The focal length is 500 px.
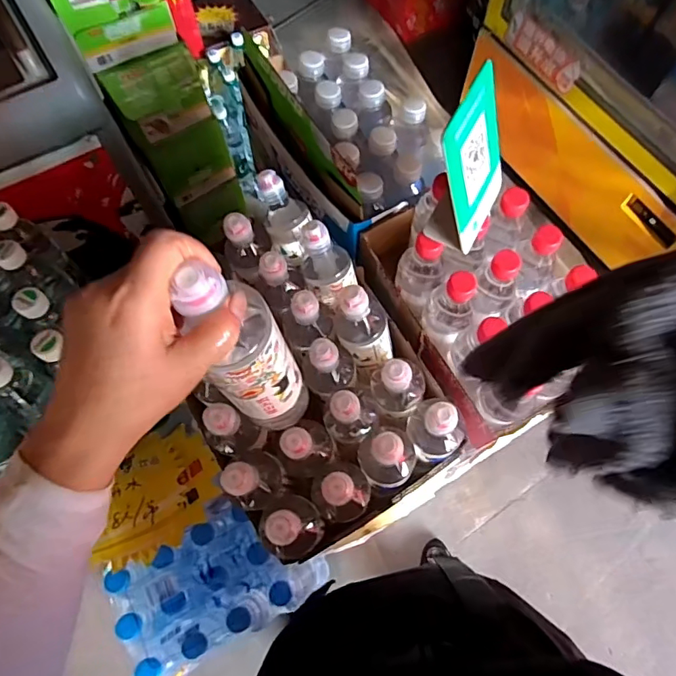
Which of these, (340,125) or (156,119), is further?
(156,119)

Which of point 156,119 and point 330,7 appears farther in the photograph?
point 330,7

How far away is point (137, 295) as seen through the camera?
276 millimetres

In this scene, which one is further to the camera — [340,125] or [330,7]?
[330,7]

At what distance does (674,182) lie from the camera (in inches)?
49.43

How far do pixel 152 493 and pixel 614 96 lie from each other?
1.49 metres

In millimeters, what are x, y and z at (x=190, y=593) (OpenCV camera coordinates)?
(-207, 363, 711)

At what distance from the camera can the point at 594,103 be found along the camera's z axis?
134.7 cm

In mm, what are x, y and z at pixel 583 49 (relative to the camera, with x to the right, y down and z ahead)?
(691, -805, 1402)

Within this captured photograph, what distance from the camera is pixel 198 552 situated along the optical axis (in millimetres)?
725

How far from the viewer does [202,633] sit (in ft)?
2.28

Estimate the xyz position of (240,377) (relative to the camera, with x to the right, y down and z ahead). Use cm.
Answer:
(-6.6, 2.8, 35.0)

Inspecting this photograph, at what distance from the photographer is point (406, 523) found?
1370mm

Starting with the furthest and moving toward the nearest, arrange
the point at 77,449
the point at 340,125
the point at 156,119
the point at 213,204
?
the point at 213,204, the point at 156,119, the point at 340,125, the point at 77,449

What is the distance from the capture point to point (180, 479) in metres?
0.74

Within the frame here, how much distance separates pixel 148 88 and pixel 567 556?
1.52 metres

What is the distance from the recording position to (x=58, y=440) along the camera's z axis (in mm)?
277

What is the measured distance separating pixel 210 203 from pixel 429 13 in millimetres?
1291

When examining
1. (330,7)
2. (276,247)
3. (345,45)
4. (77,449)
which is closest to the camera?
(77,449)

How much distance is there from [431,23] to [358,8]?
0.33 meters

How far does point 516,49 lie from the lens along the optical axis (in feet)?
4.79

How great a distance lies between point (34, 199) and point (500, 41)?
1319mm

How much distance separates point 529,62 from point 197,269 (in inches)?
59.10
